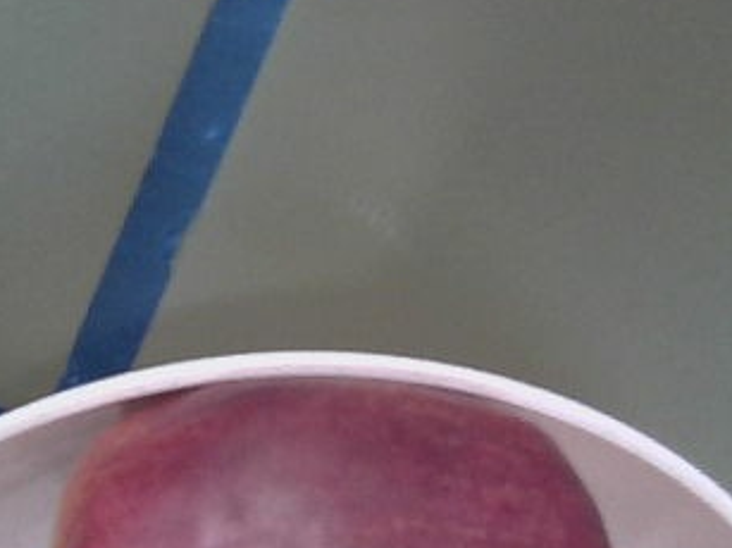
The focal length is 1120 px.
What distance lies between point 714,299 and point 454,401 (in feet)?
0.216

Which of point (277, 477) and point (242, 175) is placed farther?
point (242, 175)

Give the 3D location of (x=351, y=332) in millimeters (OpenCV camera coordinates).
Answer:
(-2, 9, 177)

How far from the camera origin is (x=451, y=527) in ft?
0.388

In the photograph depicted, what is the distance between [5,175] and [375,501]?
0.079 meters

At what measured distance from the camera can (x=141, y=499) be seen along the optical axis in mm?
122

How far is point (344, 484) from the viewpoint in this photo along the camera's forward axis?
0.391ft

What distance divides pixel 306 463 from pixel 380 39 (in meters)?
0.071

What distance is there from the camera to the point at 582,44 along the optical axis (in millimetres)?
171

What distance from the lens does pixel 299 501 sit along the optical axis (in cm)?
11.7

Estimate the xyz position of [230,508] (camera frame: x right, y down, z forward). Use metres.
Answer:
(-0.014, 0.025, 0.117)

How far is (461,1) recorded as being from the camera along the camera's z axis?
0.166 meters

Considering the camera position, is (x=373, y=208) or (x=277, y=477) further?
(x=373, y=208)

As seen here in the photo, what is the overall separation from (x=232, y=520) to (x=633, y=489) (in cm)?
7.5

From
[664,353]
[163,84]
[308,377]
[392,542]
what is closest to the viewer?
[392,542]

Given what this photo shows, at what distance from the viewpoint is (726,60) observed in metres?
0.176

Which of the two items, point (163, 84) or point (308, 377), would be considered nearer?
point (308, 377)

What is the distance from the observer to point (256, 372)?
0.461 feet

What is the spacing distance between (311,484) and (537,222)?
0.241 feet

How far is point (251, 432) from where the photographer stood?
12.5cm

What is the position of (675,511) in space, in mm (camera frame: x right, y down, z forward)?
(46, 36, 171)

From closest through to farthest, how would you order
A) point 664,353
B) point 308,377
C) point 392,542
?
point 392,542 < point 308,377 < point 664,353
